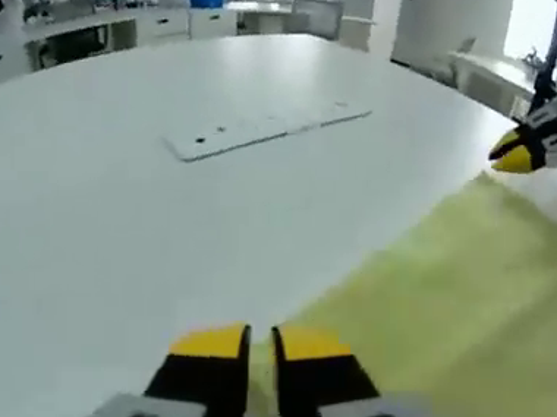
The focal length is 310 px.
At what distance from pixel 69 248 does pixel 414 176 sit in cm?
33.0

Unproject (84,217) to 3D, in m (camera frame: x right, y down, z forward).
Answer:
(-0.154, 0.008, 0.212)

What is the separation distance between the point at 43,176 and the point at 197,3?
8.204 ft

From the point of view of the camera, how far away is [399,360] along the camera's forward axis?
151 mm

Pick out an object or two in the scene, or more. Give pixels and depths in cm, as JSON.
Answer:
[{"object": "white table", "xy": [40, 233], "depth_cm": 19.0}, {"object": "yellow garment", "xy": [480, 319], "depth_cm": 17.2}]

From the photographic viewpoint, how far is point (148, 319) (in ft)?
0.520

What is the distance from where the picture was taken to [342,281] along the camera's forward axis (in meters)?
0.196

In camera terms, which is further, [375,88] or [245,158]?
[375,88]

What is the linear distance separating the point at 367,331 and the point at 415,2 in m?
5.422

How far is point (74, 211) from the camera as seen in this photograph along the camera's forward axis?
215 mm

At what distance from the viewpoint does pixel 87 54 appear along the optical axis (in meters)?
2.236

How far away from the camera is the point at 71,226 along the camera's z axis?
0.665 ft

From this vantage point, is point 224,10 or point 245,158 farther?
point 224,10

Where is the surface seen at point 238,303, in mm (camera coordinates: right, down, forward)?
(-23, 57, 177)

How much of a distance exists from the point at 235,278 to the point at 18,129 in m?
0.395

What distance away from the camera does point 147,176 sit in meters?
0.263

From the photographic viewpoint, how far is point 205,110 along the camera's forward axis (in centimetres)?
38.2
